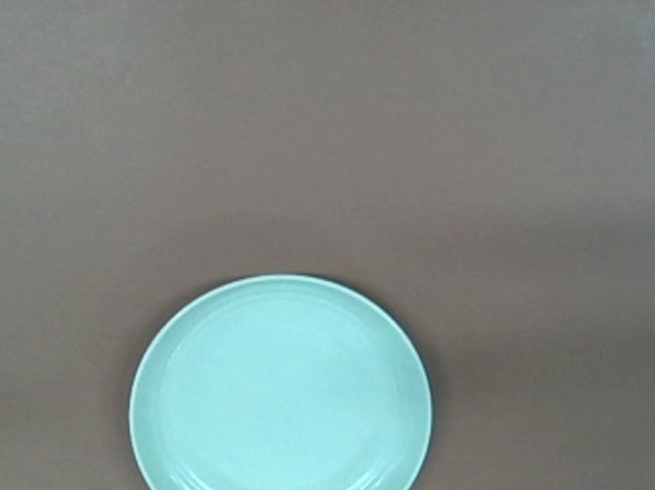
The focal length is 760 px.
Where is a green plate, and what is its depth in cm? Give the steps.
Pixel: (280, 414)
Endpoints: (128, 415), (433, 415)
Size in the image = 433 - 128 = 305 px
Physical size ≈ 19.9 cm
Depth = focal length × physical size / size in the image = 760 × 19.9 / 305 = 49.6 cm
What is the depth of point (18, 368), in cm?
51.2
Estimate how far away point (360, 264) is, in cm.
50.2
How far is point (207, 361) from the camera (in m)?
0.508
